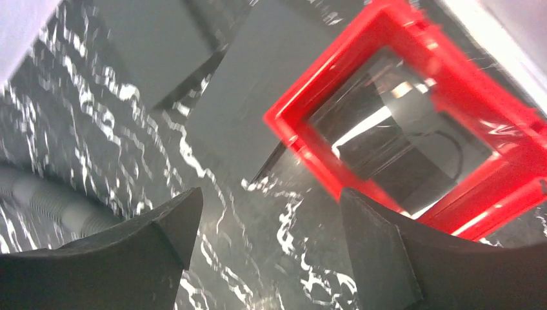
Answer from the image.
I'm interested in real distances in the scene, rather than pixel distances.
pixel (373,293) to pixel (354,120) straight line: 175 millimeters.
pixel (324,177) to pixel (74,104) straight line: 385 millimeters.
pixel (300,220) to pixel (531,214) straight line: 193 millimeters.
farther-by pixel (40,183) vs pixel (373,293): 282 millimeters.
closer one (pixel (74,104), pixel (354,120)): Pixel (354,120).
lens-to-pixel (300,220) distance: 291 millimeters.
camera-to-pixel (324,177) distance: 201 millimeters.
pixel (531,214) distance from lens: 223 millimeters.
